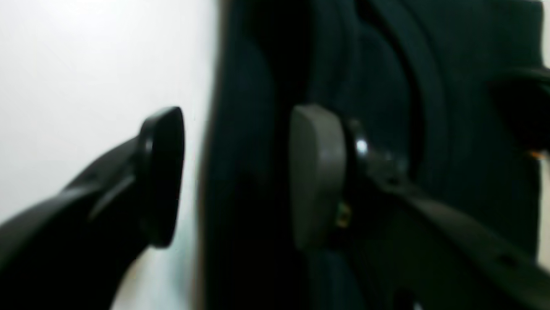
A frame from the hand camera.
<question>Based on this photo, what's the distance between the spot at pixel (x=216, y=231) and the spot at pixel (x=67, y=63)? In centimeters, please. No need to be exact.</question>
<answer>~8 cm</answer>
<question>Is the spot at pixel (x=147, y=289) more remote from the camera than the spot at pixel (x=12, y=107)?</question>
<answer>yes</answer>
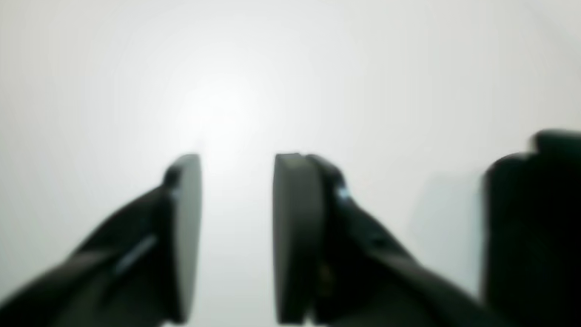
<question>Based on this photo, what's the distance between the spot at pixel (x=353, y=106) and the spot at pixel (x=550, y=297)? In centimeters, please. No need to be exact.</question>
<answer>~15 cm</answer>
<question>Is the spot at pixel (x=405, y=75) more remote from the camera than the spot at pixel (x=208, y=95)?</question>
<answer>yes</answer>
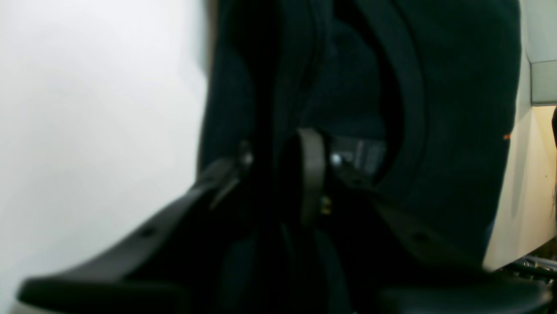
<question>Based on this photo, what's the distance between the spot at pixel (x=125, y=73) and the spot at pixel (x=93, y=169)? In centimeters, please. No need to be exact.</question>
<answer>~4 cm</answer>
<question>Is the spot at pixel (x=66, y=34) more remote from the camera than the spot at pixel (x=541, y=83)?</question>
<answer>no</answer>
